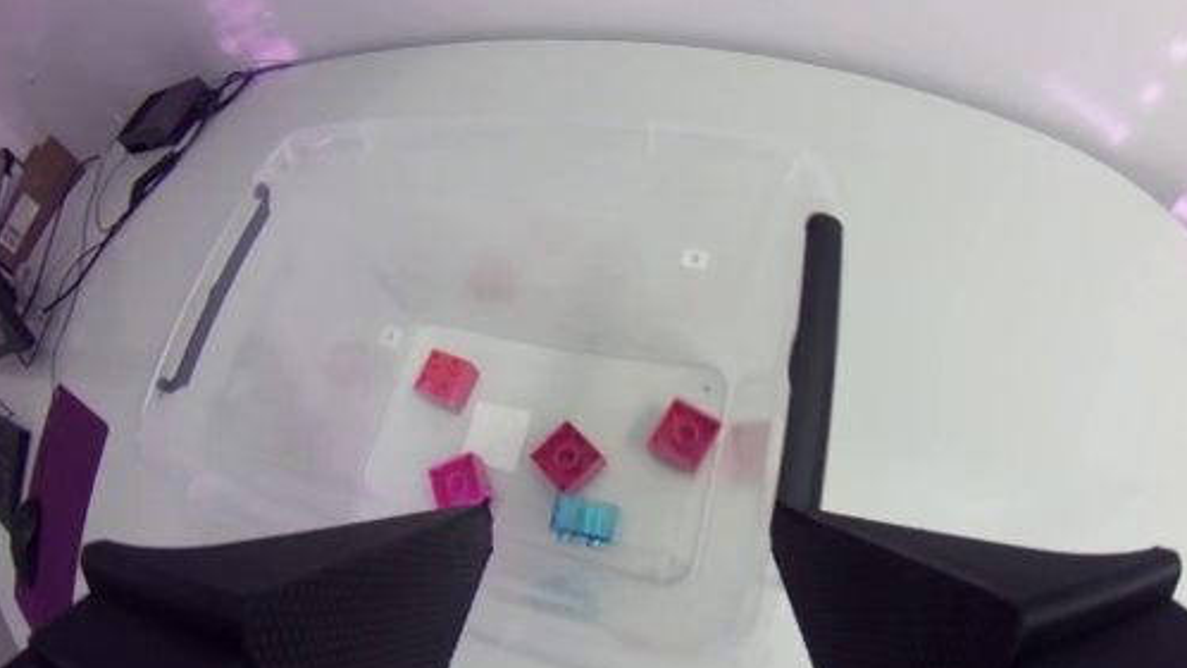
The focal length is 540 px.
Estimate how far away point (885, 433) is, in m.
0.318
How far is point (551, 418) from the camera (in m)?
0.344
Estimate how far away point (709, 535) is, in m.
0.306
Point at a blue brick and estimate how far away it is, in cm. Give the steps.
Position in the image: (589, 521)
Edges: (551, 512), (618, 530)
Size in pixels = sqrt((618 - 551)^2 + (530 - 512)^2) = 69 px
Physical size ≈ 3.5 cm
Distance = focal length * physical size / size in pixels = 540 * 3.5 / 69 = 27.4 cm
